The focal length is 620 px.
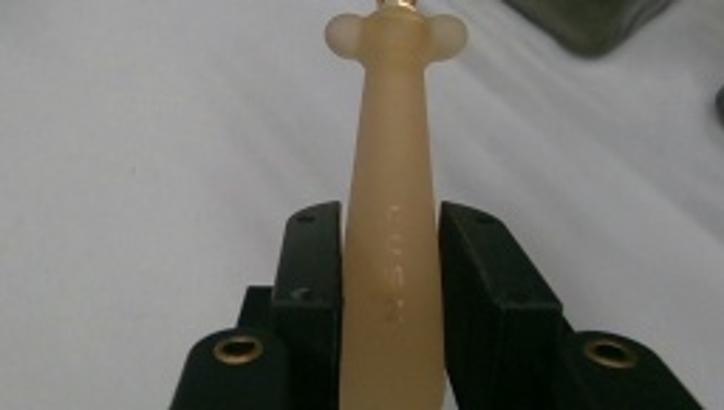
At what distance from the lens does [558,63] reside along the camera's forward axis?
0.665ft

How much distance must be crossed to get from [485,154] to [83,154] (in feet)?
0.412

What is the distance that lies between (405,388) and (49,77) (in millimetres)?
184

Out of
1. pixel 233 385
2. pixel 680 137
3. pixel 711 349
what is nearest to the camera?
pixel 233 385

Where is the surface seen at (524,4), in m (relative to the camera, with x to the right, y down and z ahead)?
(0.054, -0.067, 0.207)

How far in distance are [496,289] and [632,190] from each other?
0.125 m

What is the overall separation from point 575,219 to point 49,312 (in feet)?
0.493

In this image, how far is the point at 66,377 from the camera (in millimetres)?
158

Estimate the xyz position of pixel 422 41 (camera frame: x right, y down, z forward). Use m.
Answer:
(0.010, -0.027, 0.100)

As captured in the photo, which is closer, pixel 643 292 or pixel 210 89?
pixel 643 292

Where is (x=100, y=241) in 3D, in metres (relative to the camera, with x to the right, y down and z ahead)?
(-0.077, 0.011, 0.176)

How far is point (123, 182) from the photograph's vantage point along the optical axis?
0.608 feet

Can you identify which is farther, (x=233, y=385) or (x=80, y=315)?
(x=80, y=315)

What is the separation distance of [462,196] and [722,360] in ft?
0.254

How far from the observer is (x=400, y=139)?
90 mm

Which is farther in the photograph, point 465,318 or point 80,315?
point 80,315

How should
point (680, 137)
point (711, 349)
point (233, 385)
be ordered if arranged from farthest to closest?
point (680, 137) > point (711, 349) > point (233, 385)

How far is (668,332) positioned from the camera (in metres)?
0.162

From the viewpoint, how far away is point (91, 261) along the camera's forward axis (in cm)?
17.3

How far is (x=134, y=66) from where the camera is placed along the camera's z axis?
0.679 feet

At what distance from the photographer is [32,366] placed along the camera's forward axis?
0.159m

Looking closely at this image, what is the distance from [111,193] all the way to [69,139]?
2.7cm

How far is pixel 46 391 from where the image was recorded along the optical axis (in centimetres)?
15.6
